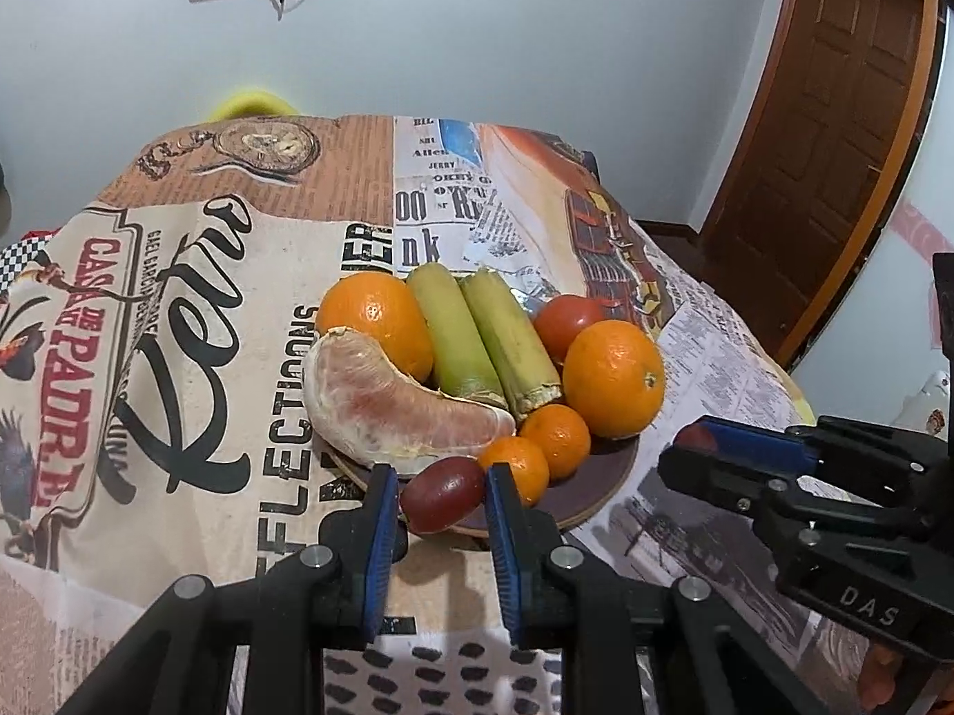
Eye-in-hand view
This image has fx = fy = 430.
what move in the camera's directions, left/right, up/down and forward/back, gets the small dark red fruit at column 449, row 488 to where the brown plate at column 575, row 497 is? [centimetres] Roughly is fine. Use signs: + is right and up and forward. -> +6, -3, +8
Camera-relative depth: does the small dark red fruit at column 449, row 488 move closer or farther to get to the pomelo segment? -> farther
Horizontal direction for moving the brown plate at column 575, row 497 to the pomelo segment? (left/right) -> left
